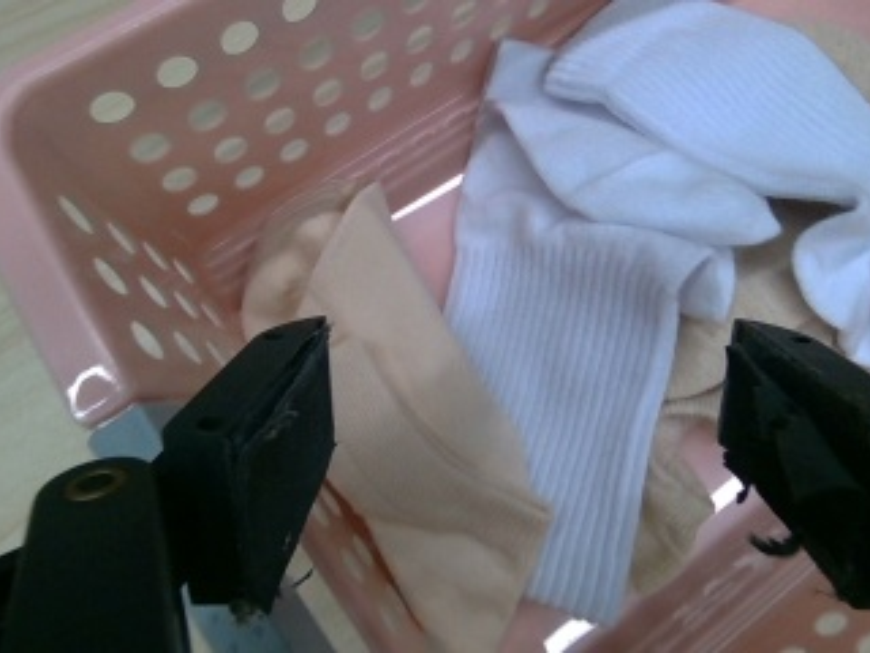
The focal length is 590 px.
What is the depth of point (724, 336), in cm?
16.6
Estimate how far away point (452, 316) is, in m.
0.183
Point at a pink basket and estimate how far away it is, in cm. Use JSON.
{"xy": [213, 104], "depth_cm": 13.9}
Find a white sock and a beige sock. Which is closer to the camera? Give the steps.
White sock: pixel (572, 284), depth ≈ 16.6 cm
Beige sock: pixel (428, 466), depth ≈ 14.1 cm
Compare the depths: 14.1 < 16.6
Closer to the camera: beige sock
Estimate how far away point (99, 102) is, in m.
0.119
